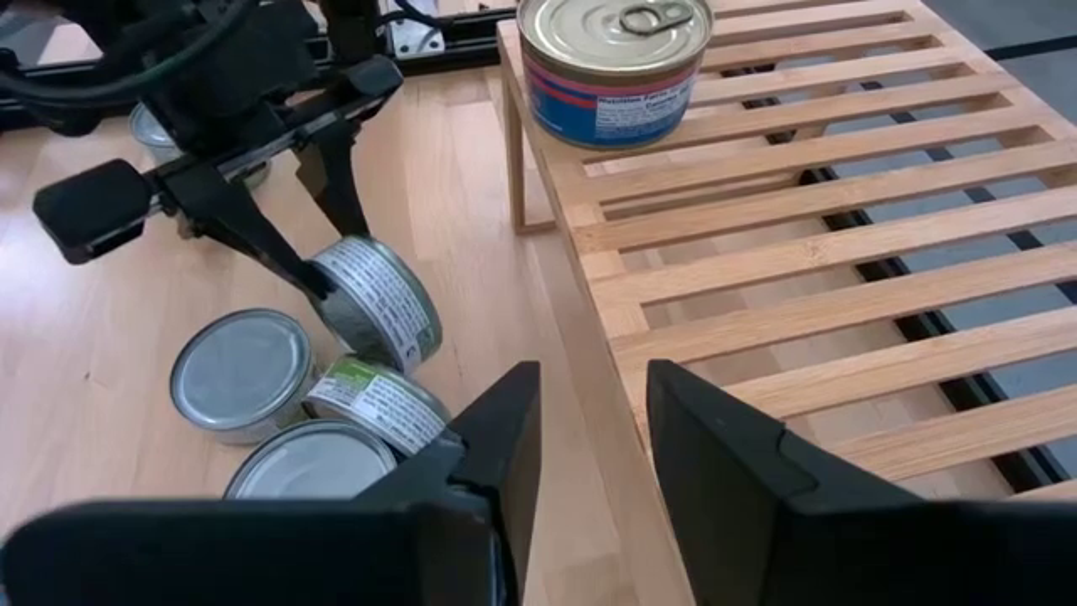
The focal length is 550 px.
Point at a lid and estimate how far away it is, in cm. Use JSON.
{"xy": [241, 369], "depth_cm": 34.5}
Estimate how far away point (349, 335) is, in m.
0.314
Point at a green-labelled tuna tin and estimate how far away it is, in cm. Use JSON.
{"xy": [364, 393], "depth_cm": 27.8}
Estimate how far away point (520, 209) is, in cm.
42.3
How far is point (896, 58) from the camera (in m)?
0.293
